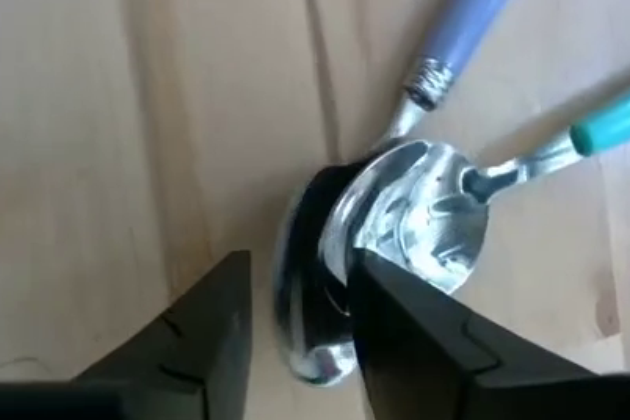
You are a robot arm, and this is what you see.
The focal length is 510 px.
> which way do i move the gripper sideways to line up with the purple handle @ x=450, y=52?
Right
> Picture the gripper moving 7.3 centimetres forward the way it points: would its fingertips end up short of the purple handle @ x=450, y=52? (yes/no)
No
